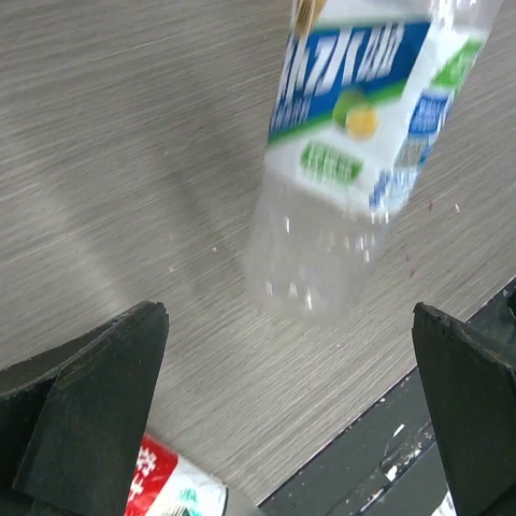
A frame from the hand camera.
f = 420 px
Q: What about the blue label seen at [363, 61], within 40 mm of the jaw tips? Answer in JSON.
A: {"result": false}
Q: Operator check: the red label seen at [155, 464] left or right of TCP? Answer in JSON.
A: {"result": "left"}
